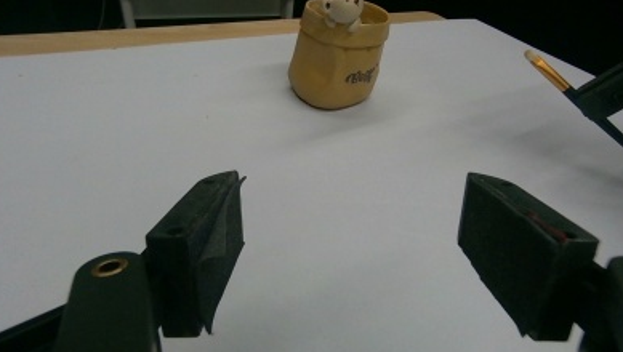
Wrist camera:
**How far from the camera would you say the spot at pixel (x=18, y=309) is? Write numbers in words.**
One hundred fifty-six millimetres.

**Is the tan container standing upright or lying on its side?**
The tan container is standing upright.

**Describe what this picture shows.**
Dark gripper jaws are open over a white tabletop, with a tan pot holding a small animal figure near the back and a brush-like tip at the right.

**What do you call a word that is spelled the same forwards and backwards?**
A word that reads the same in both directions is called a palindrome.

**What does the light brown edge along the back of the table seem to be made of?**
Wood

